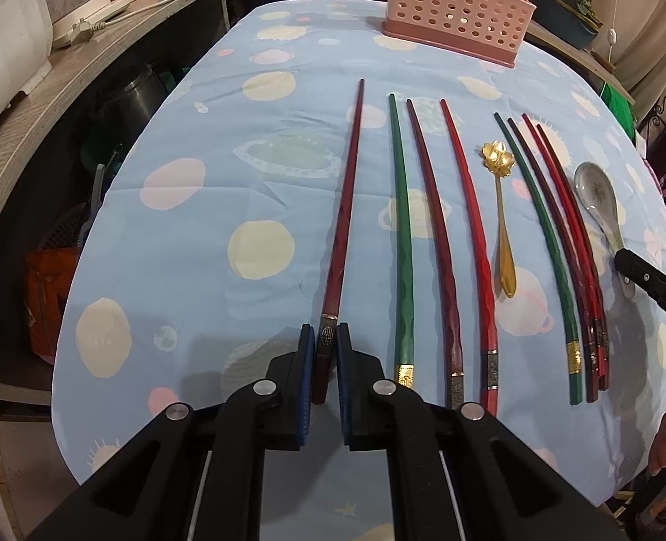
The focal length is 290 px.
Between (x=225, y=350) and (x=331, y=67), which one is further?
(x=331, y=67)

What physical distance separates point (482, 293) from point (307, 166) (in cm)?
12.5

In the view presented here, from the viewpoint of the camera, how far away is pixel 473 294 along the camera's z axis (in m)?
0.14

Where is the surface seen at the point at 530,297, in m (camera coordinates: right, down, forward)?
(0.115, 0.017, 0.139)

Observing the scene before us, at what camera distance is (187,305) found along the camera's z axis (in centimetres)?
13.2

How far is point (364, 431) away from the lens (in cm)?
6.4

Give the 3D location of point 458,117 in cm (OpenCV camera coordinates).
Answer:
(10.4, -12.4, 19.4)

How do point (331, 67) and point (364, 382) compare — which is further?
point (331, 67)

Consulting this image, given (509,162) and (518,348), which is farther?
(509,162)

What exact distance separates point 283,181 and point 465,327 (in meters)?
0.13

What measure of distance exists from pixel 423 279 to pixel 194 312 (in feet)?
0.38

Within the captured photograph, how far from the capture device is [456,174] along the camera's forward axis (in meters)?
0.17

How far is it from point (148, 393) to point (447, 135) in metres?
0.25

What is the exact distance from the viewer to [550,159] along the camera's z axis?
0.18 m

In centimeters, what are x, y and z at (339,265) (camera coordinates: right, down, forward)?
(0.3, -0.2, 14.2)

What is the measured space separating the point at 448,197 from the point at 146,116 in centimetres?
50.5

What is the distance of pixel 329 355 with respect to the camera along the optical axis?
125mm

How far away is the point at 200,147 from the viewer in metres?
0.17

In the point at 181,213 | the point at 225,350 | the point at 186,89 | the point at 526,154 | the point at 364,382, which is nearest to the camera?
the point at 364,382

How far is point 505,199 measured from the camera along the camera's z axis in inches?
6.46

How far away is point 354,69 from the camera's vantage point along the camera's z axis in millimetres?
215

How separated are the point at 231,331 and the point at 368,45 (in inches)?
12.10

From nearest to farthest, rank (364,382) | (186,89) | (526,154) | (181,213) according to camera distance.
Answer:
(364,382)
(181,213)
(526,154)
(186,89)
